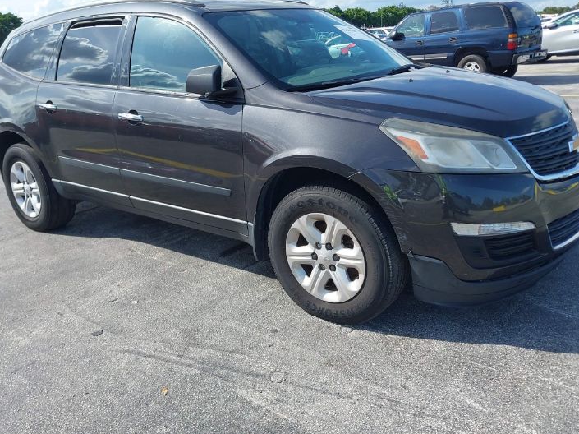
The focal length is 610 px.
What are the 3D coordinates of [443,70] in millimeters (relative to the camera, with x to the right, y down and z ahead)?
(1079, -1026, 4265)

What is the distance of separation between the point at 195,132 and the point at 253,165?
19.8 inches

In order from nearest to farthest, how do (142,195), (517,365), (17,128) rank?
(517,365), (142,195), (17,128)

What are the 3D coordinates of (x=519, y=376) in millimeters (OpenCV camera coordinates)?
(1068, 738, 2868)

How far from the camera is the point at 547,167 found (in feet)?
10.4

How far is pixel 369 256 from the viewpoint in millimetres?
3186

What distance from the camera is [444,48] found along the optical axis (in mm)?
13891

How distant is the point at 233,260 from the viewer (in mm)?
4490

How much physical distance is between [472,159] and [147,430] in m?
1.96

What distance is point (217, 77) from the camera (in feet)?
11.7

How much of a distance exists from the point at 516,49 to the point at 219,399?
12337 mm

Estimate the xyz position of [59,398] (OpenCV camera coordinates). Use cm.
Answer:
(-110, 87, 292)

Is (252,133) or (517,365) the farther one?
(252,133)

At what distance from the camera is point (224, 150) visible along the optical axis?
12.1 ft

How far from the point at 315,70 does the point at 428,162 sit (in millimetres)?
1256

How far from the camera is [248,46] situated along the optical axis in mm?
3820

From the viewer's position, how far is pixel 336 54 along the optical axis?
13.7ft

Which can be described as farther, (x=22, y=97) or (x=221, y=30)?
(x=22, y=97)

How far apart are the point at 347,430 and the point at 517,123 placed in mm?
1736

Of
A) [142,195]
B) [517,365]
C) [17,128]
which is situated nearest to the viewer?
[517,365]

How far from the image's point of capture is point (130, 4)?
4343mm

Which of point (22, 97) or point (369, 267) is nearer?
point (369, 267)

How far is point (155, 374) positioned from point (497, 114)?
86.1 inches
